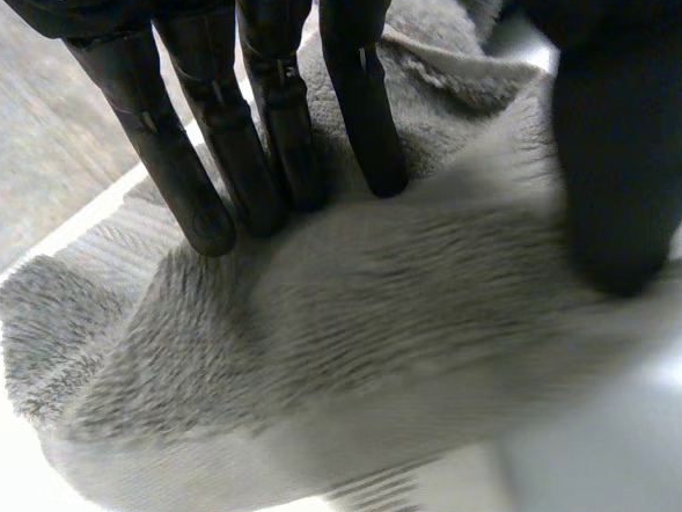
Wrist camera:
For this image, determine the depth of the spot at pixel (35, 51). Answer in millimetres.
589 millimetres
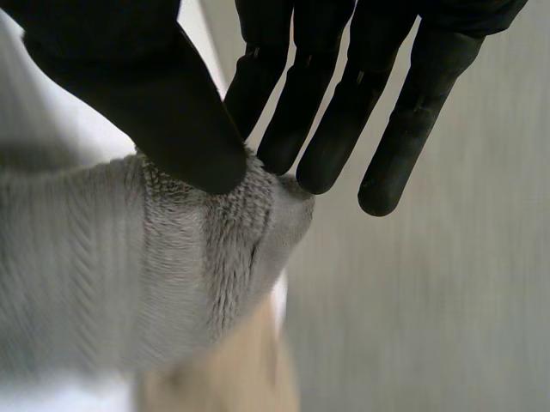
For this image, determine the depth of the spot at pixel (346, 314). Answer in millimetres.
649 millimetres
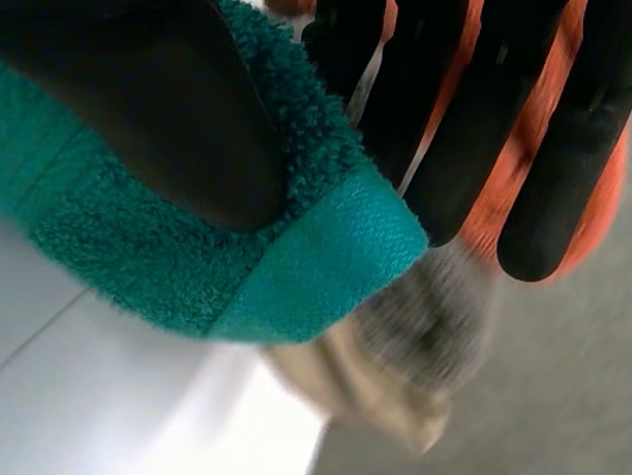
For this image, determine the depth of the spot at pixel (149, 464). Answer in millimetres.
183 millimetres
